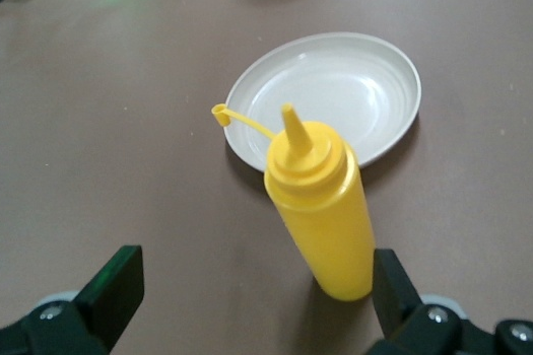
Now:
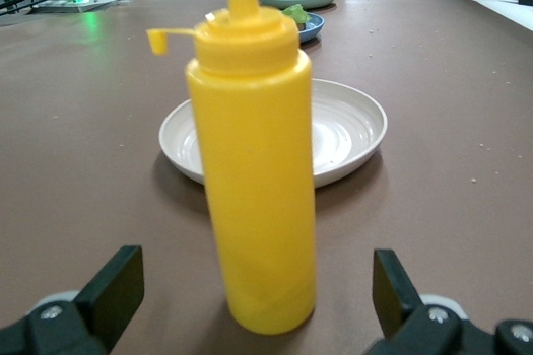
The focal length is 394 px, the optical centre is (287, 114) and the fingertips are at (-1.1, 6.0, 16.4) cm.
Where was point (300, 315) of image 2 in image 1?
[366, 292]
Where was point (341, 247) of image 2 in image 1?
[394, 218]
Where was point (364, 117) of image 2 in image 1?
[399, 74]
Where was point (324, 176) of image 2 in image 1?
[371, 161]
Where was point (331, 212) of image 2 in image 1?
[380, 183]
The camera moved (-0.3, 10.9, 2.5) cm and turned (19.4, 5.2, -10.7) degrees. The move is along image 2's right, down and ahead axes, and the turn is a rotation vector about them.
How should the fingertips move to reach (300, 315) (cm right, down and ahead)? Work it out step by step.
In image 1: (366, 292)
Lens distortion: small
Corrected for the turn = (366, 292) rotated by (-19.4, -5.2, 10.7) degrees = (288, 499)
Disparity in y = 499 - 315 = 184 px
Pixels from centre = 499 - 114 = 385 px
Depth = (focal length * move down - pixels from centre * move ahead) / disparity = (394 * 10.9 - 385 * 2.5) / 184 = (4294.6 - 962.5) / 184 = 3332.1 / 184 = 18.1 cm
Right of the camera = (x - centre x) * depth / focal length = (300 - 287) * 18.1 / 394 = 0.6 cm
Down from the camera = (y - centre y) * depth / focal length = (315 - 114) * 18.1 / 394 = 9.2 cm
From the fingertips = (right, down, depth) - fingertips = (0.6, 9.2, 18.1) - (-1.1, 6.0, 16.4) = (1.7, 3.2, 1.7) cm
Would closing now pinch that exact spot? no
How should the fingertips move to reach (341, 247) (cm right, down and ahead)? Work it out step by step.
In image 1: (394, 218)
Lens distortion: small
Corrected for the turn = (394, 218) rotated by (-19.4, -5.2, 10.7) degrees = (334, 396)
Disparity in y = 396 - 247 = 149 px
Pixels from centre = 396 - 114 = 282 px
Depth = (focal length * move down - pixels from centre * move ahead) / disparity = (394 * 10.9 - 282 * 2.5) / 149 = (4294.6 - 705) / 149 = 3589.6 / 149 = 24.1 cm
Right of the camera = (x - centre x) * depth / focal length = (341 - 287) * 24.1 / 394 = 3.3 cm
Down from the camera = (y - centre y) * depth / focal length = (247 - 114) * 24.1 / 394 = 8.1 cm
From the fingertips = (right, down, depth) - fingertips = (3.3, 8.1, 24.1) - (-1.1, 6.0, 16.4) = (4.4, 2.1, 7.7) cm
Would closing now pinch that exact spot? no
